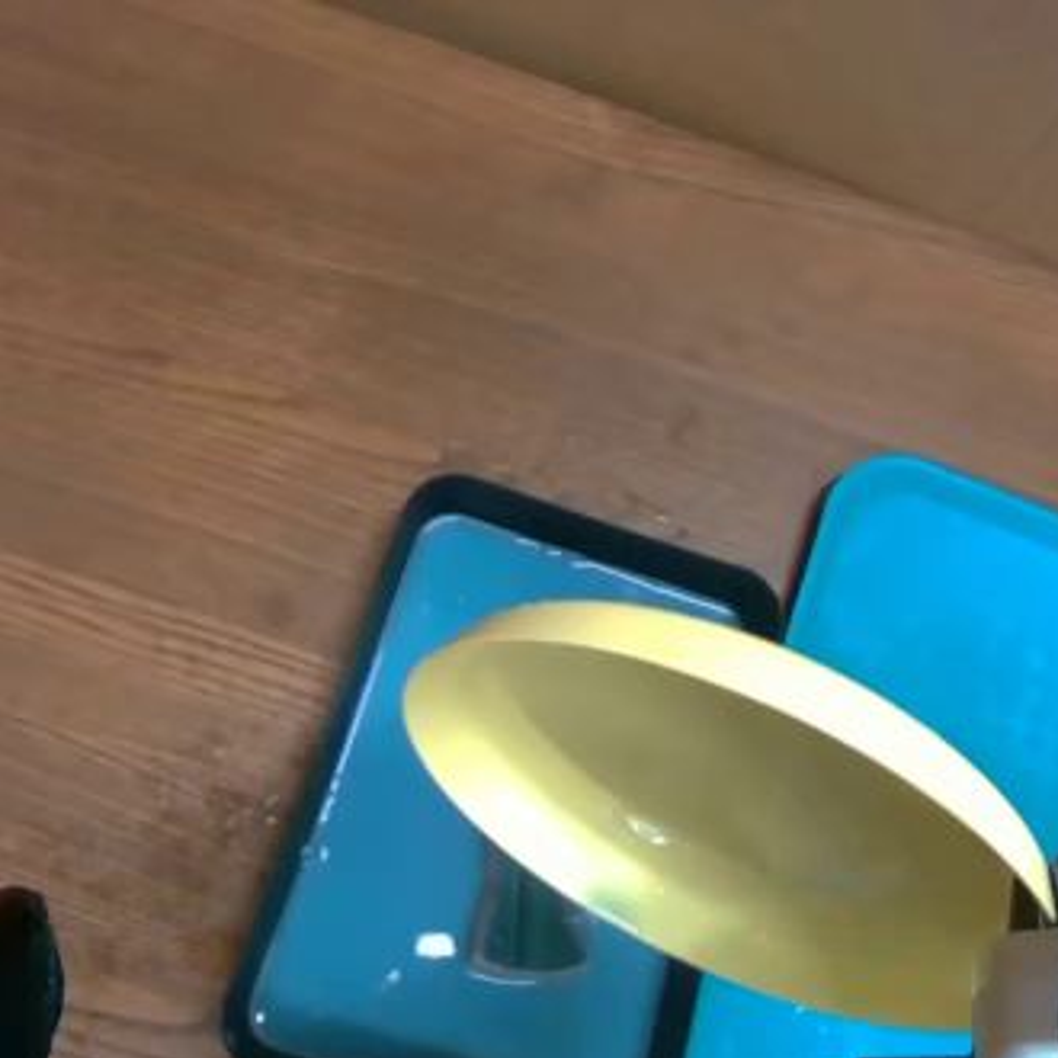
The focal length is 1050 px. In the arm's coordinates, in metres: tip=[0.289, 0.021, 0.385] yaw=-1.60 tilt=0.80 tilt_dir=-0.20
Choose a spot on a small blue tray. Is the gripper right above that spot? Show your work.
Small blue tray: at (338, 931)
Spot straight below the gripper: (402, 936)
Error right in the picture: about -0.028 m
Error up in the picture: about 0.001 m
Picture right, in the arm's axes = (cos(yaw), sin(yaw)) = (cos(-1.60), sin(-1.60)) = (-0.029, -1.000)
Picture up, in the arm's axes = (-sin(yaw), cos(yaw)) = (1.000, -0.029)
Move = error right * picture right + error up * picture up = -0.028 * (-0.029, -1.000) + 0.001 * (1.000, -0.029) = (0.002, 0.028) m
New position = tip + move = (0.289, 0.021) + (0.002, 0.028) = (0.291, 0.049) m
Distance to move = sqrt(0.002^2 + 0.028^2) = 0.028 m
Lined up (within 0.02 m)? 0.028 >= 0.02, so no
